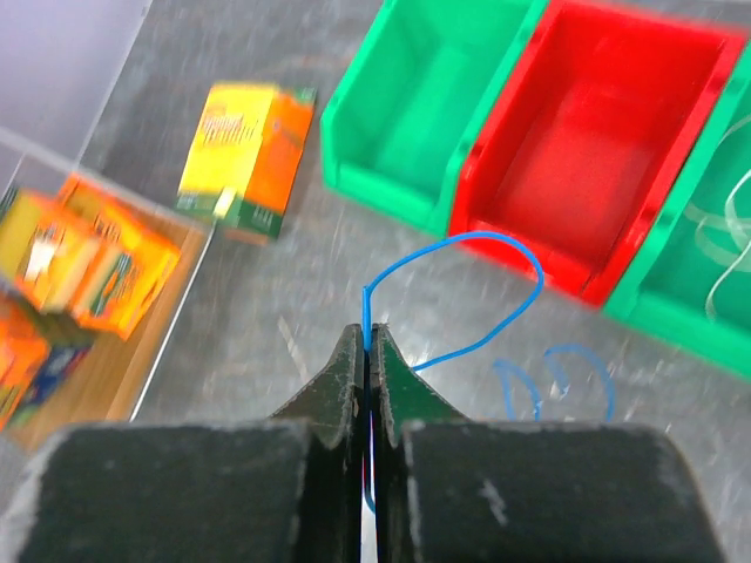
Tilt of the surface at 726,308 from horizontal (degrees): 1
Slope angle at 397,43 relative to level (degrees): 85
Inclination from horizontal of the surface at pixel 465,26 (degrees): 90
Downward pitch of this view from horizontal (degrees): 68
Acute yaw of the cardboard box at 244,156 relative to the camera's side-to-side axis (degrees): 75
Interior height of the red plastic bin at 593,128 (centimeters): 7.9
